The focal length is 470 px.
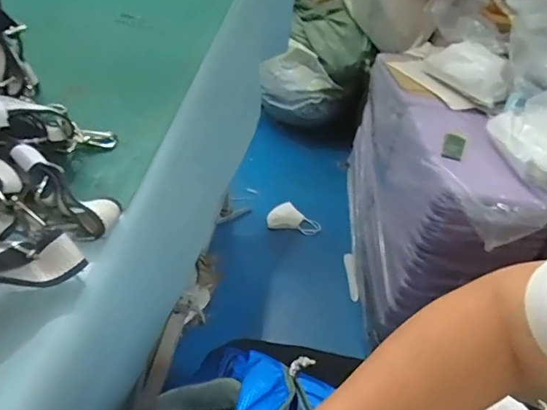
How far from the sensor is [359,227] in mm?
1377

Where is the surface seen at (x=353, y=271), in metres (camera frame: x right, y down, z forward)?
(0.230, 0.193, 1.336)

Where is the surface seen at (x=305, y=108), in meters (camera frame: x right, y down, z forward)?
(0.116, -0.342, 1.686)

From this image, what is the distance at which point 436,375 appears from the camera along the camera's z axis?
0.34 metres

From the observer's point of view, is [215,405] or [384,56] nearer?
[215,405]

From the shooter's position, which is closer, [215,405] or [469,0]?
[215,405]

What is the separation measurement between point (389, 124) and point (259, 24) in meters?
0.40

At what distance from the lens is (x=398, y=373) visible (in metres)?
0.34

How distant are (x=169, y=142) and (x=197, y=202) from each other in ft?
0.54

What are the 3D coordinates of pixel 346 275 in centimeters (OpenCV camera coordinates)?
(21.2, 20.6, 135.3)

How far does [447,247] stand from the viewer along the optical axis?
91.9 centimetres

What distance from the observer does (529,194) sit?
87.5cm

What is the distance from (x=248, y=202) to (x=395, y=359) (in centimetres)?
120.2

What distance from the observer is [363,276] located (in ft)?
4.11

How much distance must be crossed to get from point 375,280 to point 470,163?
37.4 cm

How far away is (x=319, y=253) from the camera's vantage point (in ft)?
4.63

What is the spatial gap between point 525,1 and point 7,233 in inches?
48.34

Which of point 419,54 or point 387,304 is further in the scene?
point 419,54

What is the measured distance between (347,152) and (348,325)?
28.01 inches

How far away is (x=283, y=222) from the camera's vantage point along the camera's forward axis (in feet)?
4.84

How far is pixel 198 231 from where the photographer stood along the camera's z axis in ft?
3.80

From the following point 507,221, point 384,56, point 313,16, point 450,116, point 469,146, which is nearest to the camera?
point 507,221

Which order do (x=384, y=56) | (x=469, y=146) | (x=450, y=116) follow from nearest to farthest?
(x=469, y=146)
(x=450, y=116)
(x=384, y=56)
